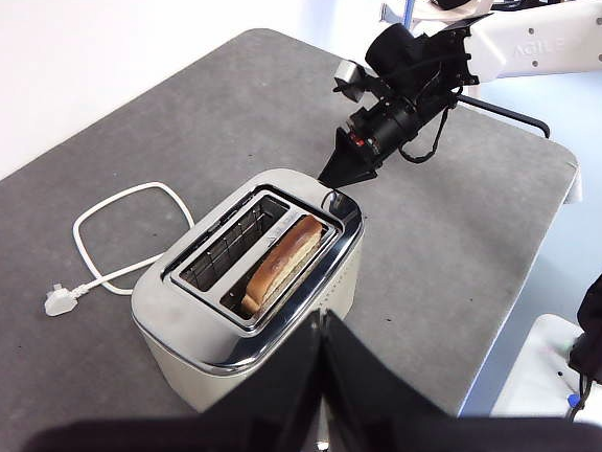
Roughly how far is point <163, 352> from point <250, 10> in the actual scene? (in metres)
0.912 metres
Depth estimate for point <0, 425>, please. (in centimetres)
55.3 centimetres
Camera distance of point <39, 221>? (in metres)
0.751 metres
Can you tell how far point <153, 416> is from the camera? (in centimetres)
56.0 centimetres
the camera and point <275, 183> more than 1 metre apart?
no
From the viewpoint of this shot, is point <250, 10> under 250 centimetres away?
yes
